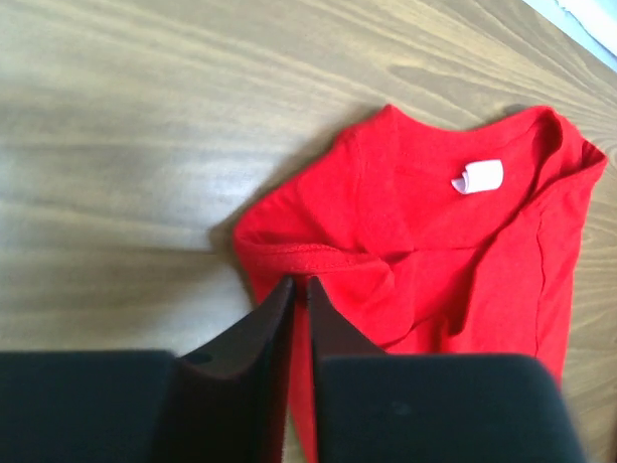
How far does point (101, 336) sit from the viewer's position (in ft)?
0.461

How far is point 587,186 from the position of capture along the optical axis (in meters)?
0.278

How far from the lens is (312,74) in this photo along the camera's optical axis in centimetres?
16.9

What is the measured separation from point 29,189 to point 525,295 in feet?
0.922

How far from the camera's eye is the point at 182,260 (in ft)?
0.498

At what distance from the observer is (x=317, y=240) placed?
6.88 inches

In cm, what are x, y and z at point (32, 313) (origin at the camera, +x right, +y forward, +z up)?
(-8.9, 12.8, -2.7)

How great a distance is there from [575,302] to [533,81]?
0.205 m

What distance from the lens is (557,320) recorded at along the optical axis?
29.4 centimetres

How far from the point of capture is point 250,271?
161 mm

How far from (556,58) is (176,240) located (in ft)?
0.912

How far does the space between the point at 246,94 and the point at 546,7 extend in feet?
0.735

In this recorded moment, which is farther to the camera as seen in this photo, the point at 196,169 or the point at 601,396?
the point at 601,396

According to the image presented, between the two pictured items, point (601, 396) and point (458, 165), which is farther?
point (601, 396)

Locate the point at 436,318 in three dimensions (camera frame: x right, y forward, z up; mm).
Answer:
(74, 226, -50)

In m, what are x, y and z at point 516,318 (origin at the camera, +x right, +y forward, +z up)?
(0.141, 0.262, -0.059)

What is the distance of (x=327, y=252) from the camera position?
17.0 centimetres

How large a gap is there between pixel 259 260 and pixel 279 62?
80mm

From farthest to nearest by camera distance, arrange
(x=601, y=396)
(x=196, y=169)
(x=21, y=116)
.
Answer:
(x=601, y=396), (x=196, y=169), (x=21, y=116)

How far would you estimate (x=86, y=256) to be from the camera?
13.4cm

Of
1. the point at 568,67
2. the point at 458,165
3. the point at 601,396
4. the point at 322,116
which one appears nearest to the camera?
the point at 322,116

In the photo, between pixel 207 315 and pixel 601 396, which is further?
pixel 601 396

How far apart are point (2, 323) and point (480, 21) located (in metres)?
0.262
